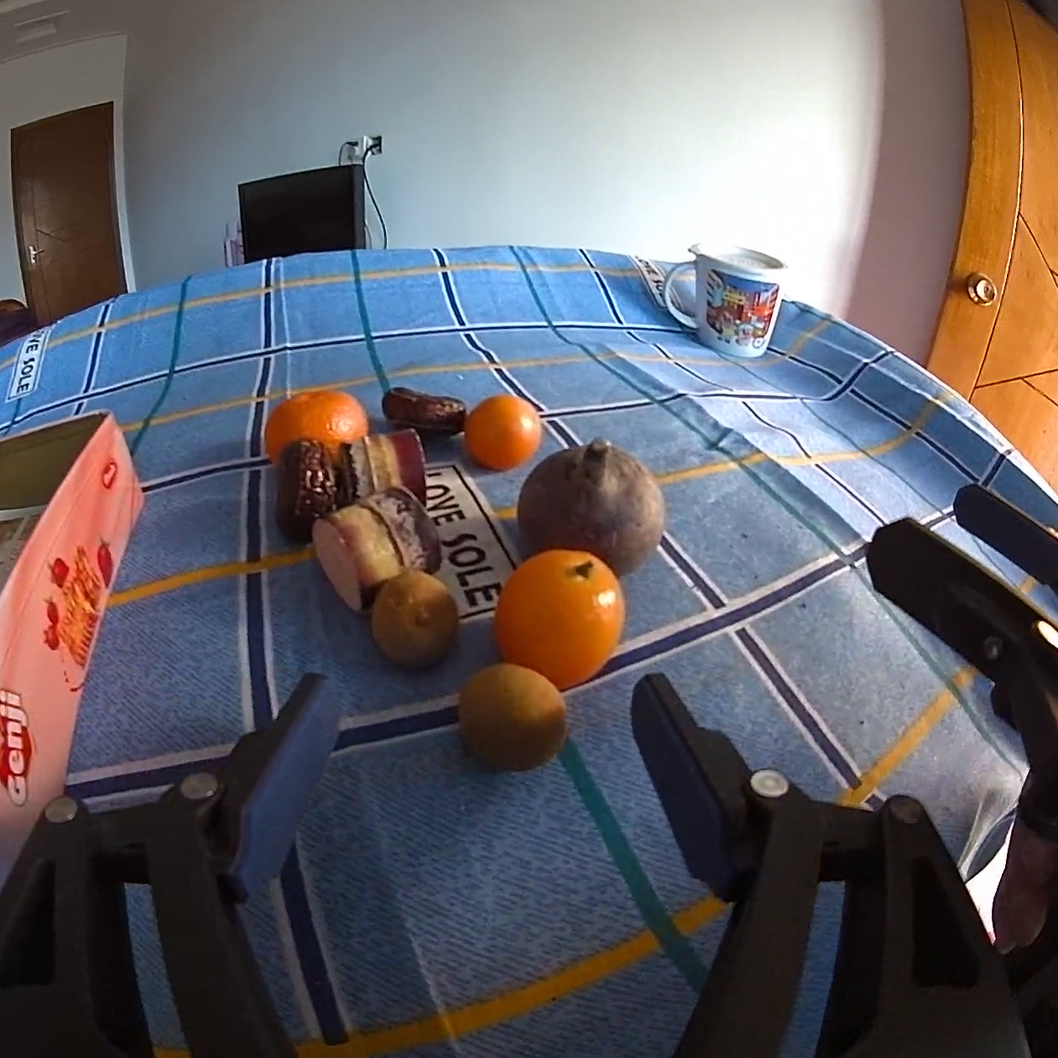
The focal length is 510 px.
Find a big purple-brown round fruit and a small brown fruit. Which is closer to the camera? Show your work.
Big purple-brown round fruit: pixel (591, 508), depth ≈ 15.1 cm
Small brown fruit: pixel (513, 715), depth ≈ 11.4 cm
Depths: 11.4 < 15.1
Closer: small brown fruit
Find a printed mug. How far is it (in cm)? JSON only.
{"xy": [737, 298], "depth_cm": 37.8}
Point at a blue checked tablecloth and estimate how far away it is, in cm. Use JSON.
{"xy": [792, 496], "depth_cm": 22.2}
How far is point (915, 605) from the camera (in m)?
0.080
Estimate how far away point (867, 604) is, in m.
0.168
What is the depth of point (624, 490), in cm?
15.2
